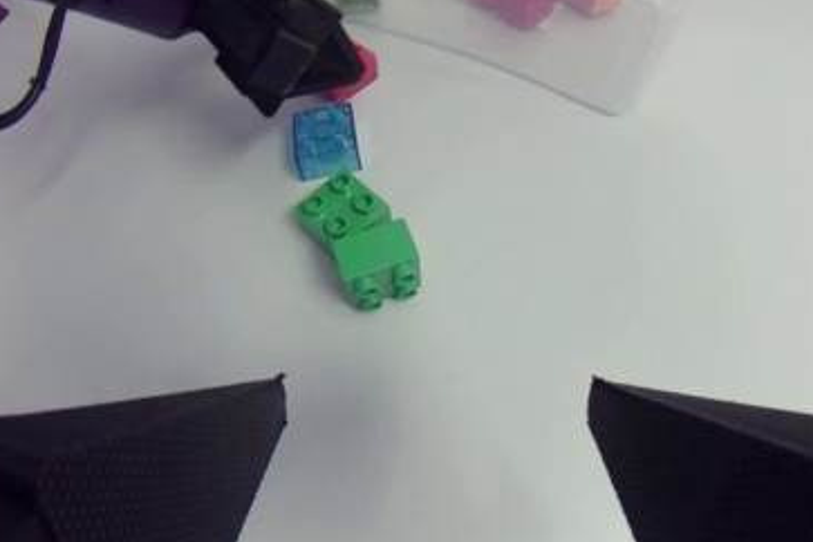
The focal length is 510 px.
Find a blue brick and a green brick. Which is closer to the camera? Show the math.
Blue brick: pixel (325, 142), depth ~ 24.0 cm
Green brick: pixel (377, 254), depth ~ 20.0 cm
Compare the depths: 20.0 < 24.0
Closer to the camera: green brick
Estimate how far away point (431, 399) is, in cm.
20.5
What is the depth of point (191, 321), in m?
0.22
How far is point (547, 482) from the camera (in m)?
0.19
